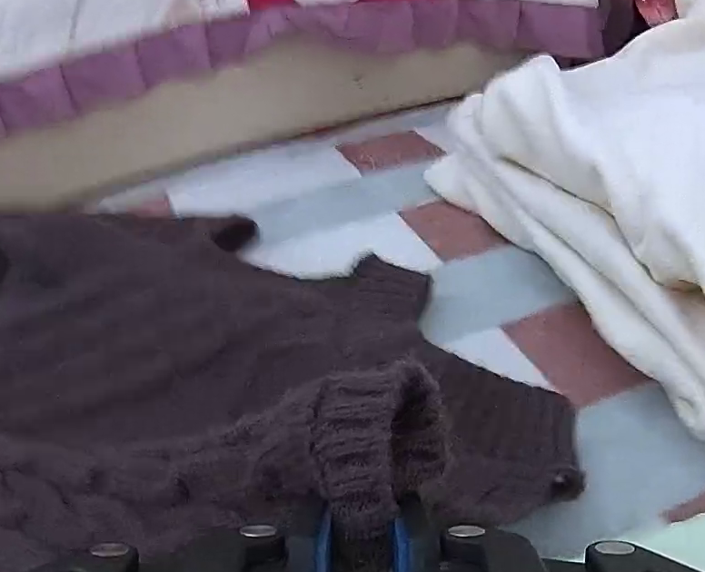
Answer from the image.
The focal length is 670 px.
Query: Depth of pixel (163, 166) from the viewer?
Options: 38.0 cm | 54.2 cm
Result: 54.2 cm
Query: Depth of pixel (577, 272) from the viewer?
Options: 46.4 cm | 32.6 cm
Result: 32.6 cm
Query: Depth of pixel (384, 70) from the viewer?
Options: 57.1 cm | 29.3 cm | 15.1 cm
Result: 57.1 cm
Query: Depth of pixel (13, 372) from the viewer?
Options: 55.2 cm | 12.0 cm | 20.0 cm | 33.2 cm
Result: 33.2 cm
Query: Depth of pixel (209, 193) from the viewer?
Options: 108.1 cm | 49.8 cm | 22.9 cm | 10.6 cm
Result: 49.8 cm
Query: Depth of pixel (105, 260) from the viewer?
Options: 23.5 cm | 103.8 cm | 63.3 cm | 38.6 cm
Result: 38.6 cm
